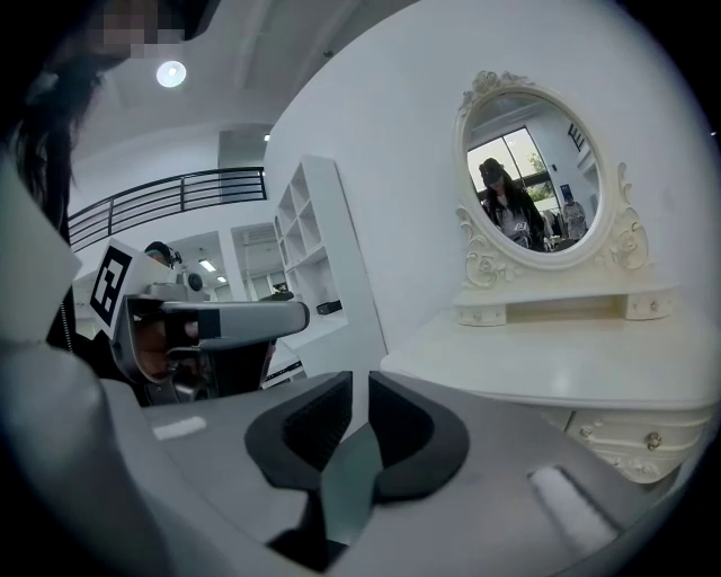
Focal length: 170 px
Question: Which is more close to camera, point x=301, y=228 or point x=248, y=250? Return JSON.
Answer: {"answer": "point x=301, y=228"}

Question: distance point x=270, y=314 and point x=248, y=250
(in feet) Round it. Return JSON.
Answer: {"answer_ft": 15}

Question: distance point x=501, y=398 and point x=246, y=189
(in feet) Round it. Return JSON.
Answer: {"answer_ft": 13}

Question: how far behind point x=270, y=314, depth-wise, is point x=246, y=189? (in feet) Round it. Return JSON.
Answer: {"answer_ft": 8}

